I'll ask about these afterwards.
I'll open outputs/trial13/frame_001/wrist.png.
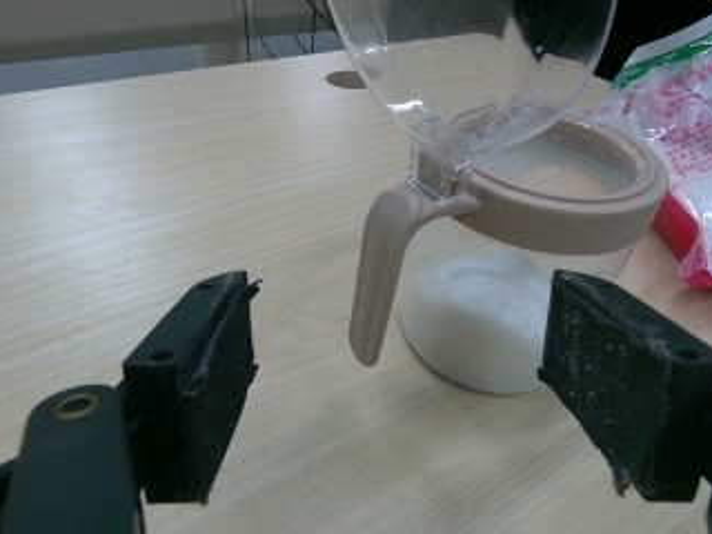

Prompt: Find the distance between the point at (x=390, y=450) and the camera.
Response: ~17.5 cm

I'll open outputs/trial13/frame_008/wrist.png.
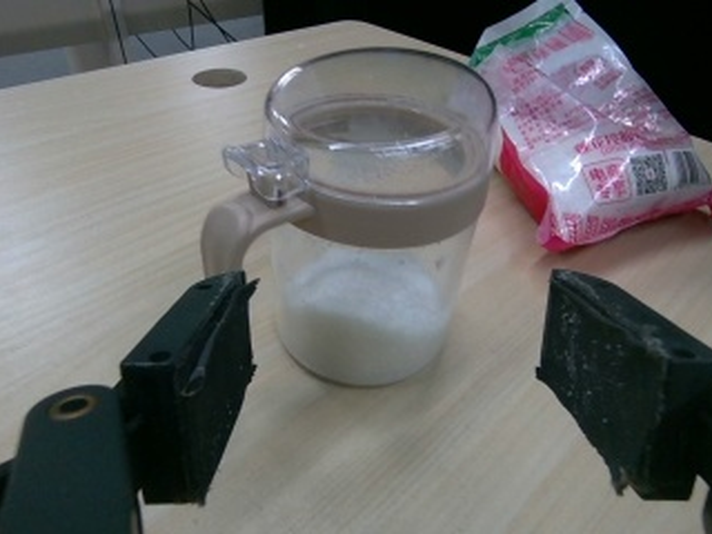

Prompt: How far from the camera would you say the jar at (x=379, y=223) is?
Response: ~14.2 cm

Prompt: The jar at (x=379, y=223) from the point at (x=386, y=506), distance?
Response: ~9.7 cm

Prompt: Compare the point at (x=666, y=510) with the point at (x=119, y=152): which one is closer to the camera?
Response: the point at (x=666, y=510)

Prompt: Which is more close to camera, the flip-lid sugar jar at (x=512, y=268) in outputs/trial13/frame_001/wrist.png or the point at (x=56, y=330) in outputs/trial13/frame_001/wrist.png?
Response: the flip-lid sugar jar at (x=512, y=268) in outputs/trial13/frame_001/wrist.png

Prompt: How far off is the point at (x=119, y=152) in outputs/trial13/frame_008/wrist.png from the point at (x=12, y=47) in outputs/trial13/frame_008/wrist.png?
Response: ~127.6 cm

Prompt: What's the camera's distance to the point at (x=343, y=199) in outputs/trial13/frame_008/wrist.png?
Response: ~13.9 cm

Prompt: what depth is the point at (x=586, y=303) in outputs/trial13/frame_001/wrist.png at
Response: ~8.6 cm

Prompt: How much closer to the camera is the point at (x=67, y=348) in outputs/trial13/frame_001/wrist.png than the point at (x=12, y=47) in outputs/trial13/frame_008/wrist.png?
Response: 105.4 cm

